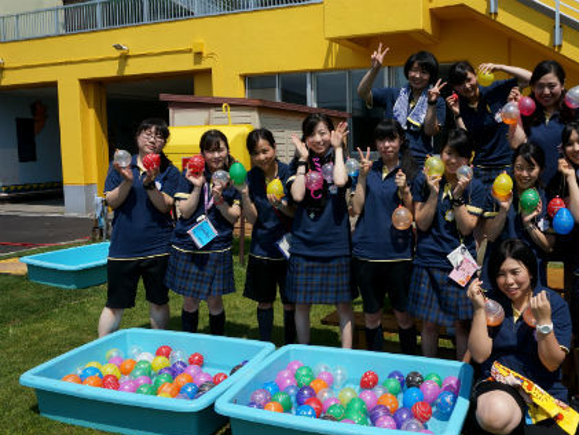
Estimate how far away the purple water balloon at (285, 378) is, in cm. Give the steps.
Endpoints: (274, 380), (294, 373)
Actual size ≈ 13.4 cm
Apparent size = √((294 − 274)² + (380 − 373)²) = 21 px
Focal length ≈ 550 px
Depth = focal length × actual size / apparent size = 550 × 13.4 / 21 = 351.0 cm
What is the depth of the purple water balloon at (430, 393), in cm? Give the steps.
Endpoints: (430, 379), (430, 403)
Actual size ≈ 14.7 cm
Apparent size = 403 − 379 = 24 px
Depth = focal length × actual size / apparent size = 550 × 14.7 / 24 = 336.9 cm
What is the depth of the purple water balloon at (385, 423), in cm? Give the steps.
Endpoints: (375, 423), (397, 426)
Actual size ≈ 12.6 cm
Apparent size = √((397 − 375)² + (426 − 423)²) = 22 px
Depth = focal length × actual size / apparent size = 550 × 12.6 / 22 = 315.0 cm
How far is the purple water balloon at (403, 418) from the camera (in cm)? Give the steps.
Endpoints: (411, 410), (396, 425)
Actual size ≈ 12.3 cm
Apparent size = √((411 − 396)² + (425 − 410)²) = 21 px
Depth = focal length × actual size / apparent size = 550 × 12.3 / 21 = 322.1 cm
